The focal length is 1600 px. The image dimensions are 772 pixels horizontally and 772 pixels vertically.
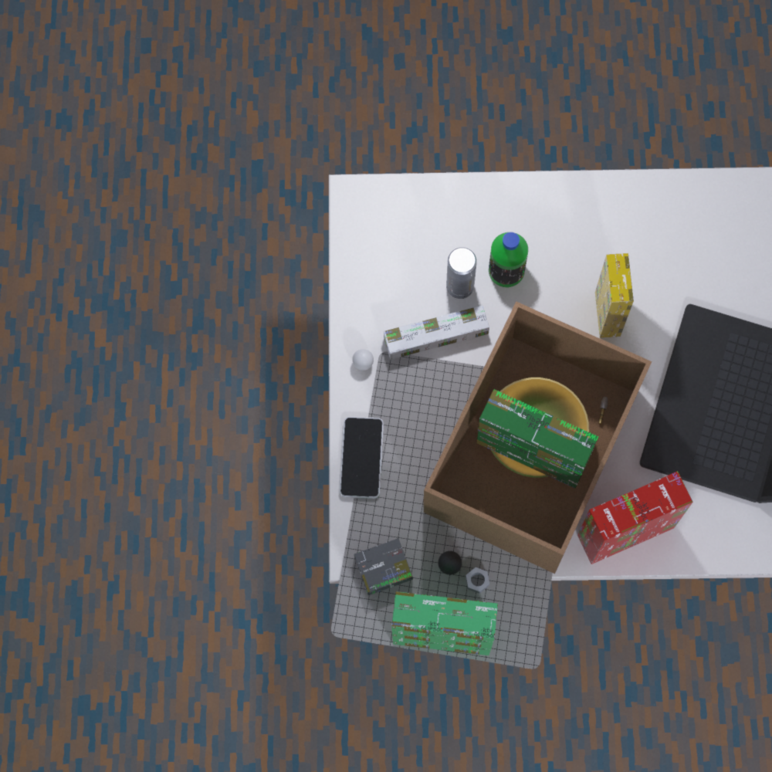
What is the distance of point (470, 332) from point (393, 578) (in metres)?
0.479

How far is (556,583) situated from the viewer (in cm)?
355.1

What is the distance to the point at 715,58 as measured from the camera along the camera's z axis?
3933 millimetres

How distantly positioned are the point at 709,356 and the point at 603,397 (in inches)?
8.33

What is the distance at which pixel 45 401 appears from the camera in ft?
12.131

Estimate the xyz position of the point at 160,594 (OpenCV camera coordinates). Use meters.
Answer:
(-0.503, 0.463, 3.559)

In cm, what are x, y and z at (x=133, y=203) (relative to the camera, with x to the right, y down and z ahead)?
(-60.8, -43.9, 384.3)

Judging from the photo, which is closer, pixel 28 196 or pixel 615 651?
pixel 615 651

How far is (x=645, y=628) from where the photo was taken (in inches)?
138.49

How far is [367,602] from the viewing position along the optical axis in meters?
2.841

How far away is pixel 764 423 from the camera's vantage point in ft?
9.566

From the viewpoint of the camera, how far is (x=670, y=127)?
3.879 meters

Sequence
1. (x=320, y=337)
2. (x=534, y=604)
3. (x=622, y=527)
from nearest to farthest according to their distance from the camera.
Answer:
(x=622, y=527) < (x=534, y=604) < (x=320, y=337)

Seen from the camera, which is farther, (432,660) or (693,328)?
(432,660)

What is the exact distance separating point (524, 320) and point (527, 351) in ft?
0.382

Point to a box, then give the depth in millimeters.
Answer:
(614, 295), 2804 millimeters

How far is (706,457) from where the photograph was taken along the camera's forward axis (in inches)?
114.12

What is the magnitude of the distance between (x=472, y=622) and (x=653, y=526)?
1.216 ft
